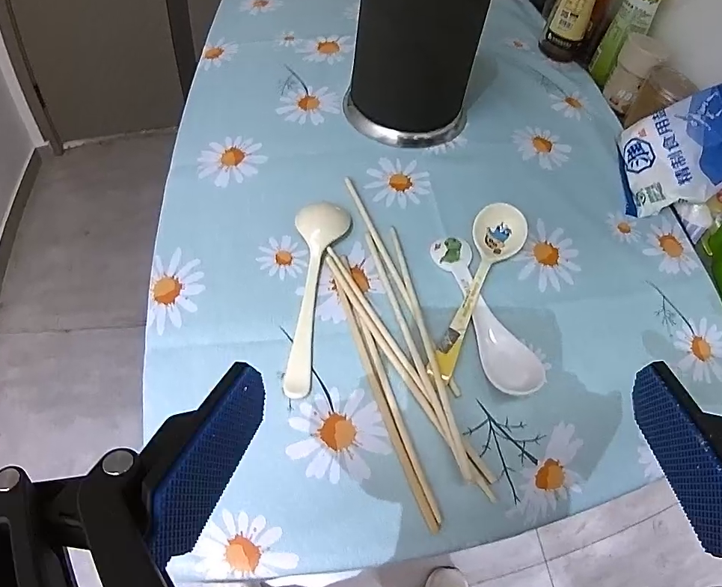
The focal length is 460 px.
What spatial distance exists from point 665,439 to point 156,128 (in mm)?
1868

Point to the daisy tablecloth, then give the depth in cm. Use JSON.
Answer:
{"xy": [224, 97], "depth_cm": 42.4}

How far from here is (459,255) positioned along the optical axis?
33.6cm

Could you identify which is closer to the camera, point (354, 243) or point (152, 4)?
point (354, 243)

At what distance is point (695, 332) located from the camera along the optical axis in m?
0.31

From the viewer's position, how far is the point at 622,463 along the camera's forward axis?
26.2 centimetres

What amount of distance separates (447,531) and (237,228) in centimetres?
25.7

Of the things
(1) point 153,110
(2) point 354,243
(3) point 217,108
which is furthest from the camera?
(1) point 153,110

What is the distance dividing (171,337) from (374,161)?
0.22 m

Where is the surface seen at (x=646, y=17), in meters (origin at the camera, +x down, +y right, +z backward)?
(-0.310, 0.311, -0.378)

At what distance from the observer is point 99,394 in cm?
115.0

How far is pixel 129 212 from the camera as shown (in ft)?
4.74

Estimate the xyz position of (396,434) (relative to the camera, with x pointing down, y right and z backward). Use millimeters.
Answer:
(86, 19, -272)

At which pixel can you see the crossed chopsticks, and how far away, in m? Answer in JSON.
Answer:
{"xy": [386, 343], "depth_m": 0.299}

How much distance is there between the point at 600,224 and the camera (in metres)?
0.36

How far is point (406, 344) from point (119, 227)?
4.667ft

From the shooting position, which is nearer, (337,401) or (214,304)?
(337,401)

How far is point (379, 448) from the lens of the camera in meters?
0.27

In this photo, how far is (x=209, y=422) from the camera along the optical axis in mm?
93
